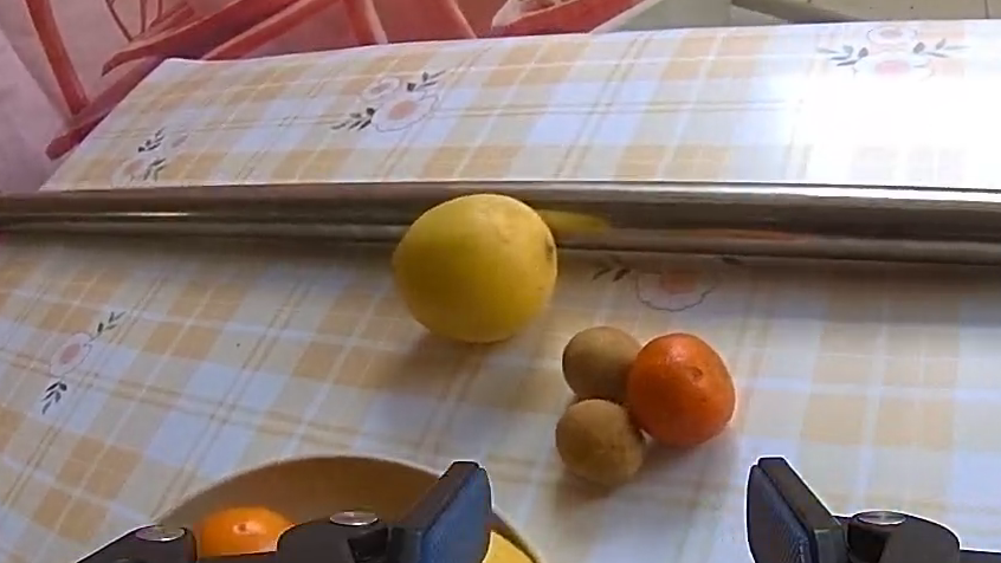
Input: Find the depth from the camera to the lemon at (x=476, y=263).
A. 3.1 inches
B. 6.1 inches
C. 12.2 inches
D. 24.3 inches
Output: C
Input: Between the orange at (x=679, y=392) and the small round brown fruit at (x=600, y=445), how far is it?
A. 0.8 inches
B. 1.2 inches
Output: B
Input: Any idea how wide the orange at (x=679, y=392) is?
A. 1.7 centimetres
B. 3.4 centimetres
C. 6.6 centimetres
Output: B
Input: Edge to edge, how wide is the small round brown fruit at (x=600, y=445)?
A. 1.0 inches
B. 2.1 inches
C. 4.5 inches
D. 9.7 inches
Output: A
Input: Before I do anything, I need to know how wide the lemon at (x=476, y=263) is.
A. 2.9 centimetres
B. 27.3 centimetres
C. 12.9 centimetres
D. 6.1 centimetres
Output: D
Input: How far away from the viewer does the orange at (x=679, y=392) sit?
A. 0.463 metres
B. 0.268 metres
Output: B
